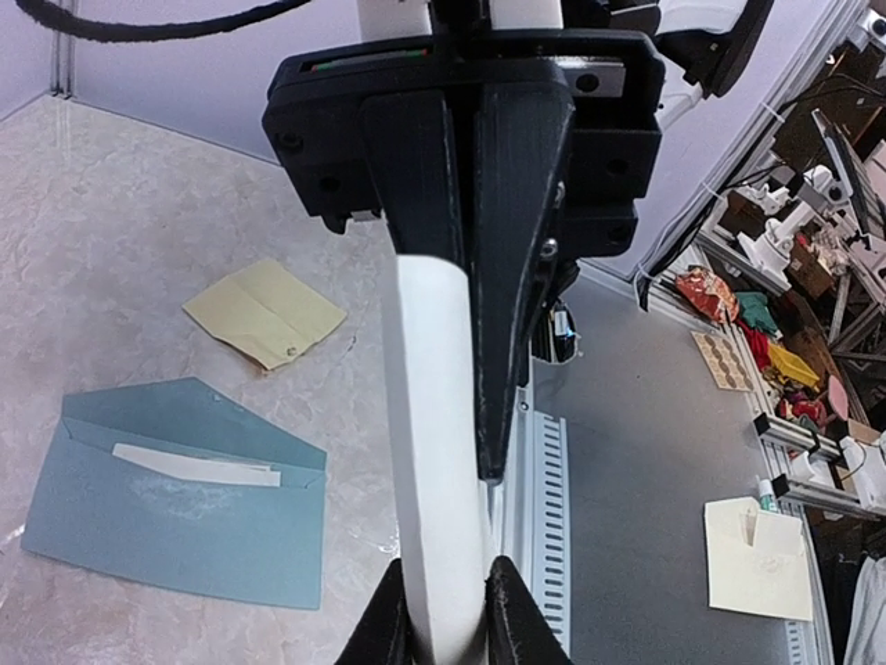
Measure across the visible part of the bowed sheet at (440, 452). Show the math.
Physical span ≈ 1.3 cm
Opposite edges: (392, 457), (475, 450)
Span in the image = √((475 − 392)² + (457 − 450)²) = 83 px
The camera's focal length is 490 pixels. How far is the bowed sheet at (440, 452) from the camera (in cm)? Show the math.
Distance from the camera = focal length × physical span ÷ span in the image = 490 × 1.3 ÷ 83 = 7.7 cm
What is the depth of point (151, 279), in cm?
41.0
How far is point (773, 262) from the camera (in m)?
1.087
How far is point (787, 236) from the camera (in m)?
1.053
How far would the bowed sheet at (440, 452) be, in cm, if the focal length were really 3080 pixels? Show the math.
Distance from the camera = focal length × physical span ÷ span in the image = 3080 × 1.3 ÷ 83 = 48.2 cm
